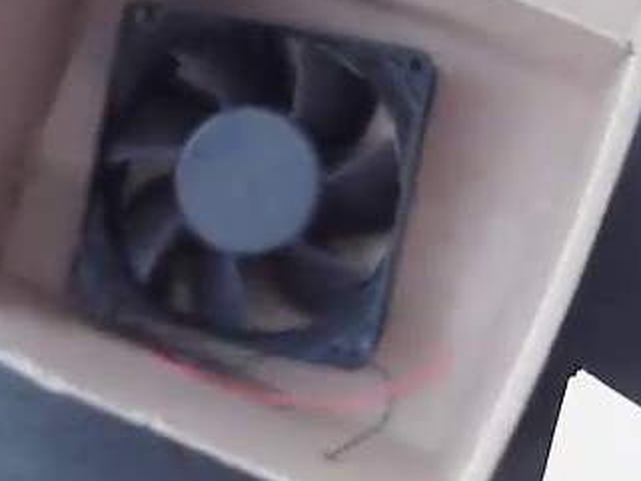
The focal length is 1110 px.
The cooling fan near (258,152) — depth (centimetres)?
31.3
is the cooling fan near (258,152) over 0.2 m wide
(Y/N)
N
